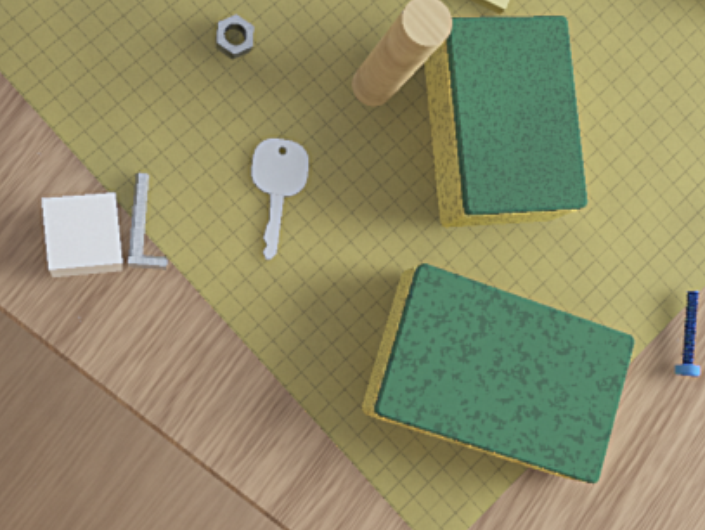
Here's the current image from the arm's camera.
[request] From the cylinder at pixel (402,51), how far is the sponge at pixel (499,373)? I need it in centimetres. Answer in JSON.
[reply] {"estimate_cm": 14.5}
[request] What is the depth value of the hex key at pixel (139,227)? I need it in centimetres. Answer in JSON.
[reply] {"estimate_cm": 44.3}
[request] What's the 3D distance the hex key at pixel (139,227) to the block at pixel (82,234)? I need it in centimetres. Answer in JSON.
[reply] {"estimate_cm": 3.4}
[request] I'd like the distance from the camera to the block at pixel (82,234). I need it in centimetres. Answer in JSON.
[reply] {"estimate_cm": 41.4}
